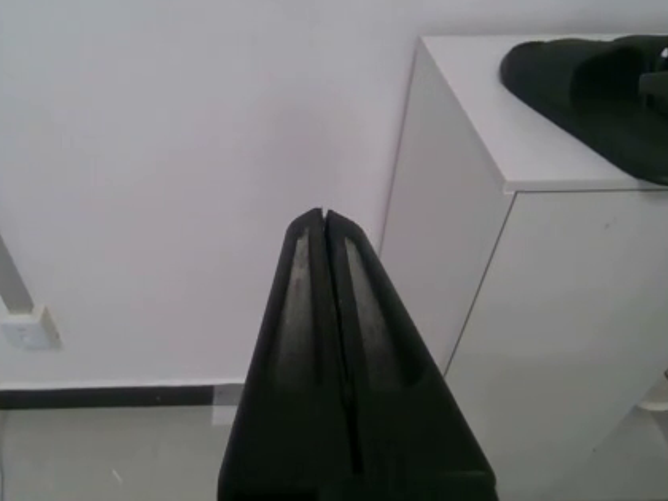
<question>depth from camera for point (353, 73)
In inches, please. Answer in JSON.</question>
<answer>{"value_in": 19.6}</answer>
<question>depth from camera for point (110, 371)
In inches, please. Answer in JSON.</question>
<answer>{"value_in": 29.8}</answer>
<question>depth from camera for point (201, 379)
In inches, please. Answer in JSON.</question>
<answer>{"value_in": 31.2}</answer>
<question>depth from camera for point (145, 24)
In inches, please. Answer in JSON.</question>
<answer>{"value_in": 17.3}</answer>
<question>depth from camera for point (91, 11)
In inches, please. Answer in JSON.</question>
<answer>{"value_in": 16.7}</answer>
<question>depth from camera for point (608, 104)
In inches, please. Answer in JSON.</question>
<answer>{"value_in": 14.1}</answer>
